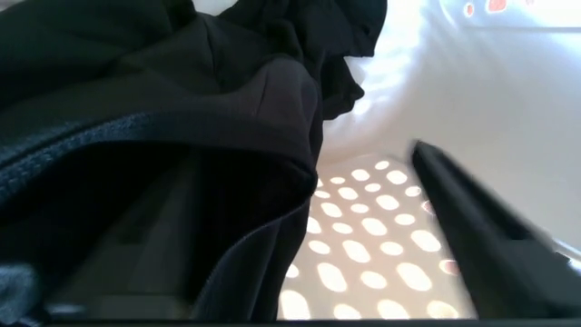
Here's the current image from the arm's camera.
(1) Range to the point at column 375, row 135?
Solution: 40.8 centimetres
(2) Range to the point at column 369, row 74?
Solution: 41.2 centimetres
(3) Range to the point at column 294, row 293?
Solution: 18.2 centimetres
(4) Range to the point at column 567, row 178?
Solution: 23.6 centimetres
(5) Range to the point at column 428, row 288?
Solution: 20.8 centimetres
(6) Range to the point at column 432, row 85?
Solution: 38.0 centimetres
